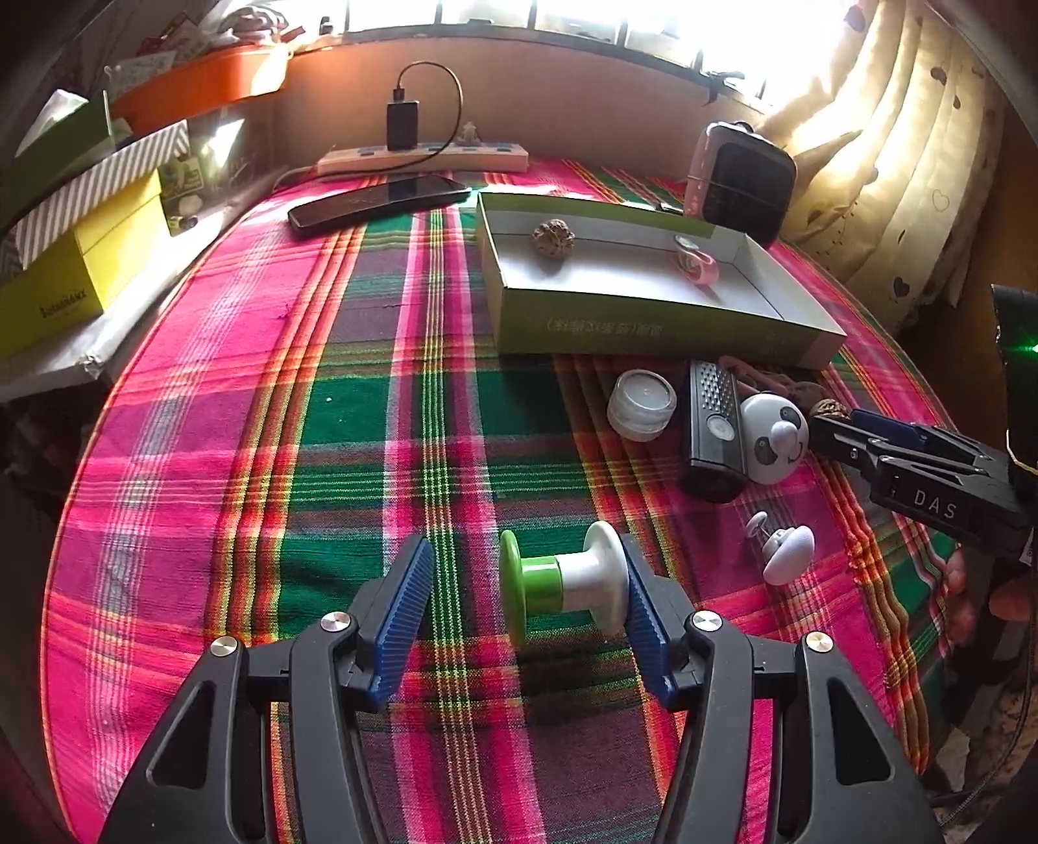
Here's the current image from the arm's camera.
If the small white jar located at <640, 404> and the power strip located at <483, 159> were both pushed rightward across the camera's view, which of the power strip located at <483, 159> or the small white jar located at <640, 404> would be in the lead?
the small white jar
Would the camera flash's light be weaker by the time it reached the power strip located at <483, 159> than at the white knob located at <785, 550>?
yes
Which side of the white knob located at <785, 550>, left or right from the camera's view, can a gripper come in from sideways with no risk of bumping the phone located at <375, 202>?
right
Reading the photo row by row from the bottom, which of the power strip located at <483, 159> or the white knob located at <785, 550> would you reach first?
the white knob
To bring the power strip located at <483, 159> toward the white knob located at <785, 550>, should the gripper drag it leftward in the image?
no
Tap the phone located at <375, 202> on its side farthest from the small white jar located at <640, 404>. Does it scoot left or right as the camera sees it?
right
